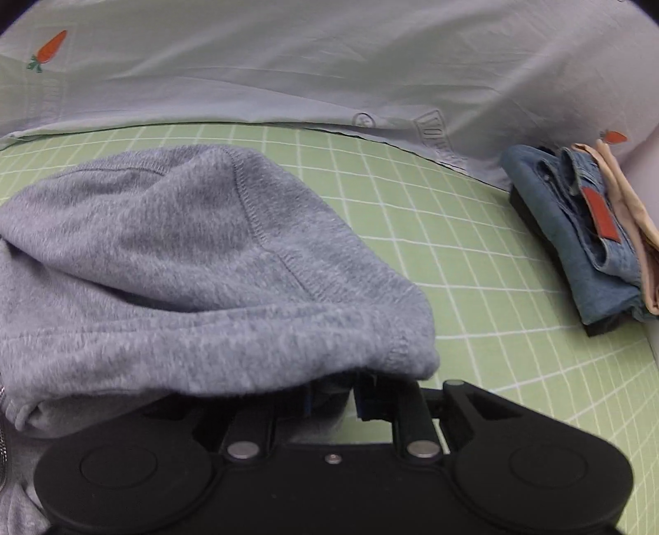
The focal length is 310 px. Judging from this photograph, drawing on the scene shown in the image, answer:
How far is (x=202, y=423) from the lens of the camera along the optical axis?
64 millimetres

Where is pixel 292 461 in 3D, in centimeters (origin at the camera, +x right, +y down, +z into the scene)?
(-0.9, 3.4, 5.3)

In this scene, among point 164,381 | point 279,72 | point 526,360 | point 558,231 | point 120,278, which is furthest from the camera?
point 279,72

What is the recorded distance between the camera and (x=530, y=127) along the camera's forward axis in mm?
338

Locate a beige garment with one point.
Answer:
(623, 189)

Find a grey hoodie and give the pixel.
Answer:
[185,255]

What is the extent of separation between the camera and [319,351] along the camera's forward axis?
73mm

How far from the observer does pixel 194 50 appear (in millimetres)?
254

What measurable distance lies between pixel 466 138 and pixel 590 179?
0.188 metres

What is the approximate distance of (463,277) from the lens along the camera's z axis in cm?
25.9

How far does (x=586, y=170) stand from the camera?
0.789ft

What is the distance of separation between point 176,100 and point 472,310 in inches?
15.91

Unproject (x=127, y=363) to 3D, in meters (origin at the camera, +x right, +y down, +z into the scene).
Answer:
(-0.053, 0.019, 0.064)

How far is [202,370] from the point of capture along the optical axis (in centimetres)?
6.7

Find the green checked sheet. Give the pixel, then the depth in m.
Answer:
(473, 288), 0.254 m

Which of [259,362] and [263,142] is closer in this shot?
[259,362]

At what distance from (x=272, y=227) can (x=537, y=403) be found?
237mm

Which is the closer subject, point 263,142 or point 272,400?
point 272,400

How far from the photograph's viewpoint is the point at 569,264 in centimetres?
25.1

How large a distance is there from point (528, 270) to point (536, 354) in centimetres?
11.1
